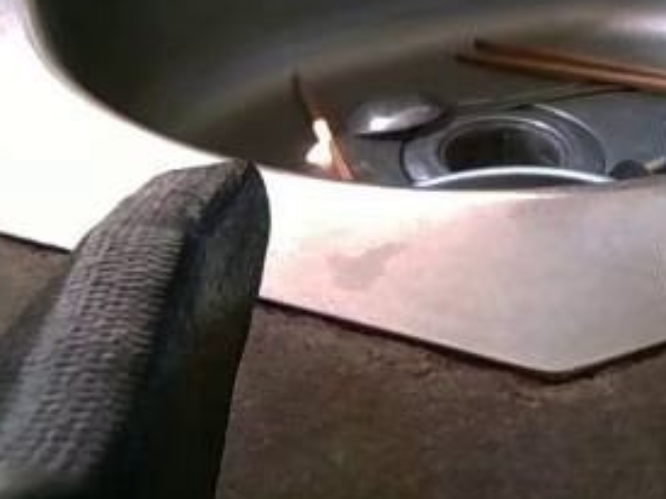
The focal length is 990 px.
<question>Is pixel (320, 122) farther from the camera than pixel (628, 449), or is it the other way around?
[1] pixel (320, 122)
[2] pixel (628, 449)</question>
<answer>1</answer>
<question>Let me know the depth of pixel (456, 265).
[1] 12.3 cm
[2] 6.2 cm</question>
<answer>1</answer>
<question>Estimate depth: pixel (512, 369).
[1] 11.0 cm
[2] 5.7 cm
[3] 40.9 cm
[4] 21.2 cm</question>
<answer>1</answer>
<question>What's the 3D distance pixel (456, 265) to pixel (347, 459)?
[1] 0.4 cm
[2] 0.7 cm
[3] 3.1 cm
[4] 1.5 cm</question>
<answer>3</answer>
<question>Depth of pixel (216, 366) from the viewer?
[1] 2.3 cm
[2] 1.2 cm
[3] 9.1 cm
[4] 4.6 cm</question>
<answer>3</answer>
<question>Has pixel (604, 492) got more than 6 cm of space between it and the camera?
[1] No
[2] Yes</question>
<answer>2</answer>
